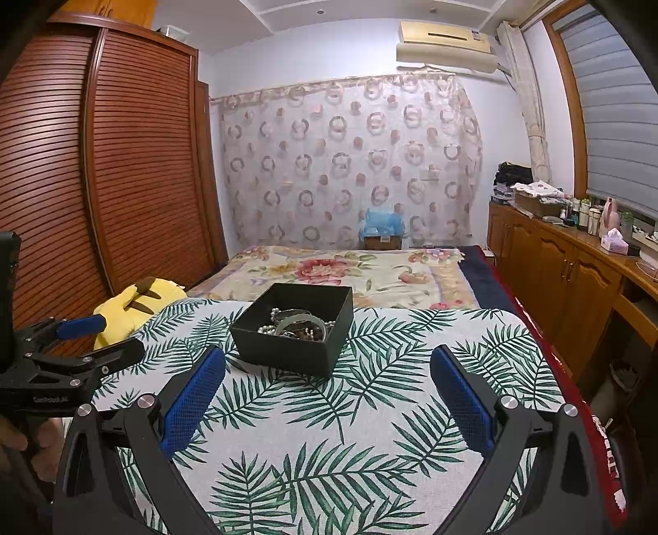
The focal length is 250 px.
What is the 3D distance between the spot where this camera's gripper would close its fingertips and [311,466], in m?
0.14

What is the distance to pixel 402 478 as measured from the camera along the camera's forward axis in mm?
157

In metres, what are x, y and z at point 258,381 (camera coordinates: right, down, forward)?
(-0.085, 0.126, 0.283)

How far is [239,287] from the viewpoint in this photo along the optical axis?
1123 mm

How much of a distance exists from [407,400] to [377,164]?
202.0 centimetres

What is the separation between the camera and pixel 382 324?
0.36 m

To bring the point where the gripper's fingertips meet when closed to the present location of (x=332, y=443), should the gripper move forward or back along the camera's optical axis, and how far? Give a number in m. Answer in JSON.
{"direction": "forward", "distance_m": 0.072}

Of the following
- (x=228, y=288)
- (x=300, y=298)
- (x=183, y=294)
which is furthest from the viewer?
(x=228, y=288)

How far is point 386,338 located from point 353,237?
1.92 metres

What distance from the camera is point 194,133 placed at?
1104 mm

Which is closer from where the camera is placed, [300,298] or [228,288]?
[300,298]

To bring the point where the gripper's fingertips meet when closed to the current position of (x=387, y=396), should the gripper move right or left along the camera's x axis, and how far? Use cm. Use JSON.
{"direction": "right", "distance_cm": 6.3}

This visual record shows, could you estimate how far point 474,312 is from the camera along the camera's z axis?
351 mm

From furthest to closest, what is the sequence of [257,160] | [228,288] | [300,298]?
[257,160]
[228,288]
[300,298]

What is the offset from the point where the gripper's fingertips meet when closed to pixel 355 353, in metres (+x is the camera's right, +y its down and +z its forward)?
(0.034, 0.061, 0.185)

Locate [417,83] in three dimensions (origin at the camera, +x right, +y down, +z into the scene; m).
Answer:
(0.738, -1.603, 1.541)

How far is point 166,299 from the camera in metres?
0.69

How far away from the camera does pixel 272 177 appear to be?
2083mm

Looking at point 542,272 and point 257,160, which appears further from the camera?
point 257,160

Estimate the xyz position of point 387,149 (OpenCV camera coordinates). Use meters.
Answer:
(0.490, -1.055, 1.851)

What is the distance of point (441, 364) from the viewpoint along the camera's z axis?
3.82 inches

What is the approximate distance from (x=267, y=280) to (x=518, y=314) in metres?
1.13

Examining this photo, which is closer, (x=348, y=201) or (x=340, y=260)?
(x=340, y=260)

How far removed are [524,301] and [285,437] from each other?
69.36 inches

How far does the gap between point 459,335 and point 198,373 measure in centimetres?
33.3

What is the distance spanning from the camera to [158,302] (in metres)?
0.67
